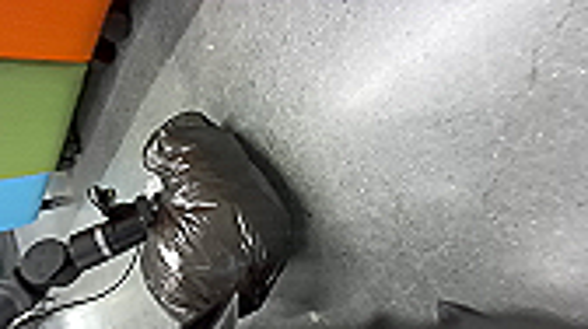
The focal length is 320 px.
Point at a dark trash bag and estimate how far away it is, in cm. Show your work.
Location: (215, 253)
Opposite edges: (160, 219), (289, 223)
Apparent size = sqrt((289 - 160)^2 + (223 - 219)^2) = 129 px
Physical size ≈ 18.3 cm
Distance from the camera = focal length * physical size / apparent size = 320 * 18.3 / 129 = 45.4 cm
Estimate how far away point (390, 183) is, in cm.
39.2
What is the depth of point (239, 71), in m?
0.542
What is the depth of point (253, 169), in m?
0.477
